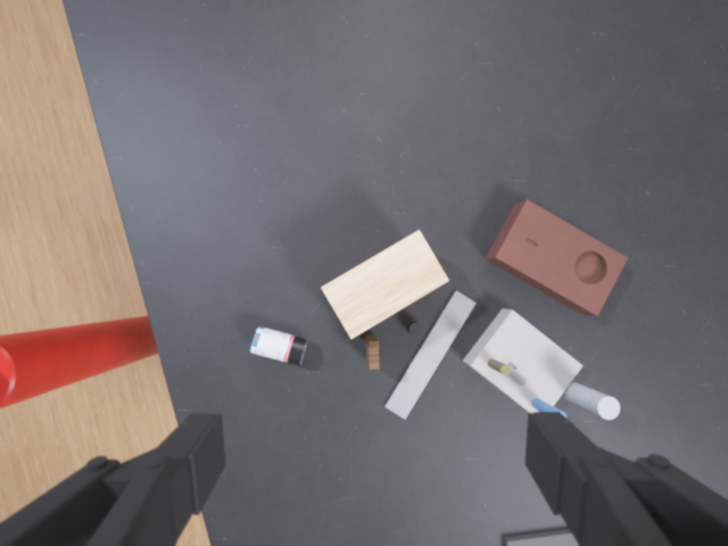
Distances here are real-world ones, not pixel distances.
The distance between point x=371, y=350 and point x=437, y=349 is 10.3 centimetres.
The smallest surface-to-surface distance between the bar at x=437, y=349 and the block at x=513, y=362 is 2.5 centimetres.
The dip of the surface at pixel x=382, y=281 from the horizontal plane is 0 deg.
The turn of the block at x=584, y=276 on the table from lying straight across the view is 30 deg.
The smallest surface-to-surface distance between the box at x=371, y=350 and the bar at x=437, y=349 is 4.1 centimetres.
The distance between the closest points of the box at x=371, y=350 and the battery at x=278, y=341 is 7.3 centimetres.
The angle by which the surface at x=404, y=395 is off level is 0 deg.
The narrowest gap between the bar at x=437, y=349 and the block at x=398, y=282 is 3.2 centimetres.
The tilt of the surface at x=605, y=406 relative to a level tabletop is 1 deg.
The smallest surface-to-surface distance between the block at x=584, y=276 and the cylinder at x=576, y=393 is 8.6 centimetres.
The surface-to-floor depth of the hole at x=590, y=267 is 1.1 centimetres.
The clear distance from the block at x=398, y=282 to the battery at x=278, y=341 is 5.0 centimetres.
